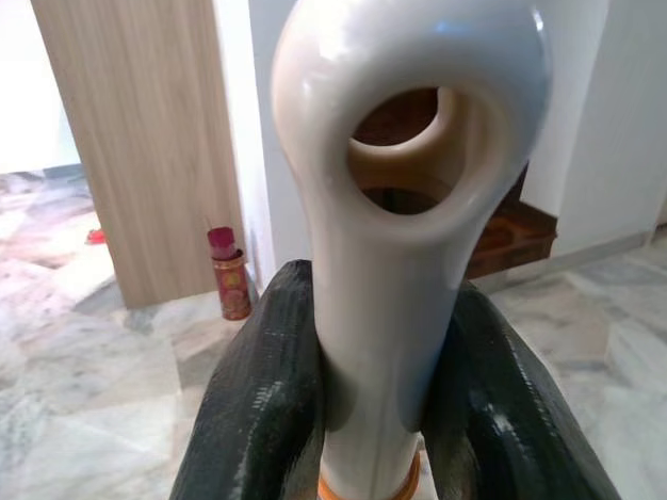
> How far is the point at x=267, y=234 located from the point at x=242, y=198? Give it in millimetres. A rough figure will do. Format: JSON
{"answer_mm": 314}
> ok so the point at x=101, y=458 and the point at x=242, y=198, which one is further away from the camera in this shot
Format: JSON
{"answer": "point at x=242, y=198"}
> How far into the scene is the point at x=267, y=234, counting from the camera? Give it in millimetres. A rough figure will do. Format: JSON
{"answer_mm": 1086}
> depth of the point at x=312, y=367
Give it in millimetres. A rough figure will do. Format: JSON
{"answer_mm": 61}
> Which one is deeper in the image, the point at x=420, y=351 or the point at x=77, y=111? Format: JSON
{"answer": "point at x=77, y=111"}
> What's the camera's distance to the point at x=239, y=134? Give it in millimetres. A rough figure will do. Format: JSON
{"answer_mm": 1179}
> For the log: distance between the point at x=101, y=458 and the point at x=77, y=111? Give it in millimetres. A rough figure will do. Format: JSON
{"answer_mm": 856}
